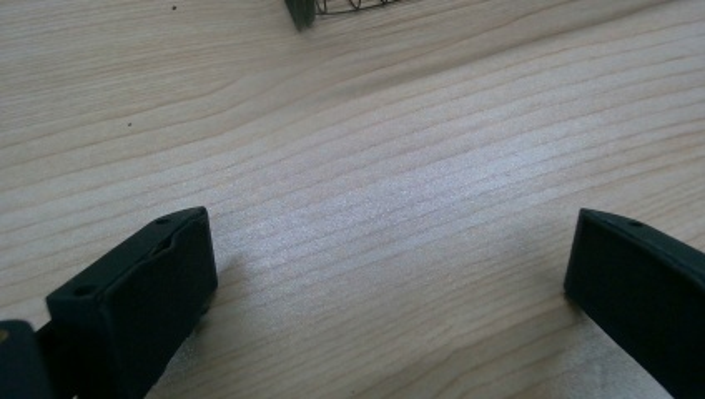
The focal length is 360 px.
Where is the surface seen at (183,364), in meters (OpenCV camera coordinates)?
(-0.042, 0.041, 0.089)

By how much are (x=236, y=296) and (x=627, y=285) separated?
8.9cm

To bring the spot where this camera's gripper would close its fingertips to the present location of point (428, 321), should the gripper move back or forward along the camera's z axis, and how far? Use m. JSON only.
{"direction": "back", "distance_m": 0.020}

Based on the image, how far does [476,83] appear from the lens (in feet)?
0.422

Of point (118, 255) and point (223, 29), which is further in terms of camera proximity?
point (223, 29)

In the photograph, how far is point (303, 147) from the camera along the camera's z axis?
0.117m

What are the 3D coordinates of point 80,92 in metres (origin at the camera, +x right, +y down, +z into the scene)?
(-0.097, -0.038, 0.127)

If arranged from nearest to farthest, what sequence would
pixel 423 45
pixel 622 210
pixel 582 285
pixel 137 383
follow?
1. pixel 137 383
2. pixel 582 285
3. pixel 622 210
4. pixel 423 45

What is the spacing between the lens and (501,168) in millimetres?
113

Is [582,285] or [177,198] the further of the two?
[177,198]

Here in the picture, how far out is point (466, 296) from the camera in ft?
0.315

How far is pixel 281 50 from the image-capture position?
136mm

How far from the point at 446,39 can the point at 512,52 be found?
25 millimetres

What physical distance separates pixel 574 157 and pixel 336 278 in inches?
3.35

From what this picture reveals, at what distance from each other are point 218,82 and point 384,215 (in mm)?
78

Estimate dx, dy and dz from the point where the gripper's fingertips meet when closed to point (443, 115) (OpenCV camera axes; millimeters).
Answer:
(21, -36, 9)

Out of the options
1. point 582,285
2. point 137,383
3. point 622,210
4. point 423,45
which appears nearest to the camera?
point 137,383

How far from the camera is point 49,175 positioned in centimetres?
11.2

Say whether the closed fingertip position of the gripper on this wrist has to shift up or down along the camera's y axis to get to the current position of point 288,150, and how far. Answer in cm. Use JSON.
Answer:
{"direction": "up", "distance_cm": 2.3}

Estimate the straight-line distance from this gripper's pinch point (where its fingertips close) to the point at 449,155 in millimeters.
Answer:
31

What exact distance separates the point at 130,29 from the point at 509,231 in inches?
6.23

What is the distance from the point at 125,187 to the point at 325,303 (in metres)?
0.072

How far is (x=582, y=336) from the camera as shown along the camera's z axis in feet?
0.300

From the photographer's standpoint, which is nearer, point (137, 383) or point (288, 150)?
point (137, 383)

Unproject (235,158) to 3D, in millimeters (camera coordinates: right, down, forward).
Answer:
(-37, -13, 115)

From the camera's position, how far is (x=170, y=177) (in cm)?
11.2

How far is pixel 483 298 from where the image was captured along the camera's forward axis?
0.096 meters
